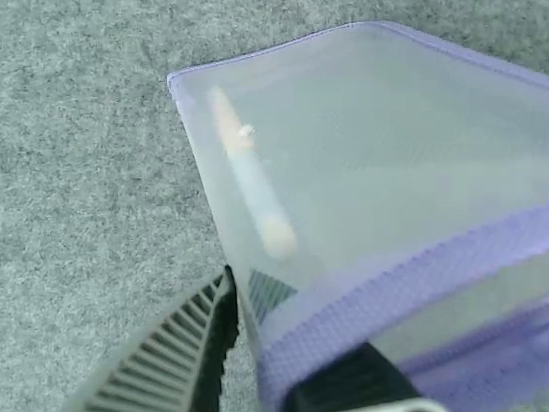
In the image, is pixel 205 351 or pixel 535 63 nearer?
pixel 205 351

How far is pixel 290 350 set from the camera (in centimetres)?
8.9

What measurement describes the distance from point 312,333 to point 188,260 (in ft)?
0.593

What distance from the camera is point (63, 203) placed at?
0.849 ft

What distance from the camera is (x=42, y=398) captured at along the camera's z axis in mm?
258

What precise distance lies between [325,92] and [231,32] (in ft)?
0.294

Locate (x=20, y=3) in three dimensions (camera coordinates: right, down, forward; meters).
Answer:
(-0.146, -0.116, 0.259)

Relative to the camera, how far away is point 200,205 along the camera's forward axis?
0.855 ft

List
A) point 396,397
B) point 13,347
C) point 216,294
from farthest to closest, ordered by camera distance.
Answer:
point 13,347
point 216,294
point 396,397

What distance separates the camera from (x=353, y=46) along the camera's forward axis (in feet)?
0.795

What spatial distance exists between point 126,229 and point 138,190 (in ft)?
0.079

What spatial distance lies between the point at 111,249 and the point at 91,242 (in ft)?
0.039

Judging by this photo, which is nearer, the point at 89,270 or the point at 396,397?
the point at 396,397

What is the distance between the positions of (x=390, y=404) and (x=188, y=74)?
0.222m

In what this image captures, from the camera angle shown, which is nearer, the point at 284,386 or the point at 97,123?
the point at 284,386

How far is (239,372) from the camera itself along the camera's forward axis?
0.851 ft

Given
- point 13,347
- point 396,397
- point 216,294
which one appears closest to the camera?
point 396,397

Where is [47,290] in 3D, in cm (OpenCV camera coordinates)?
(-13.0, 4.8, 25.8)

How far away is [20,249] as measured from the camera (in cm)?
25.8

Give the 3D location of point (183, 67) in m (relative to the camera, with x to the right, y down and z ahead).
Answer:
(-0.052, -0.080, 0.261)

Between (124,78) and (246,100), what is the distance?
0.296 feet

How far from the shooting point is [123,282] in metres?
0.259

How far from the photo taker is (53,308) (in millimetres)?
258
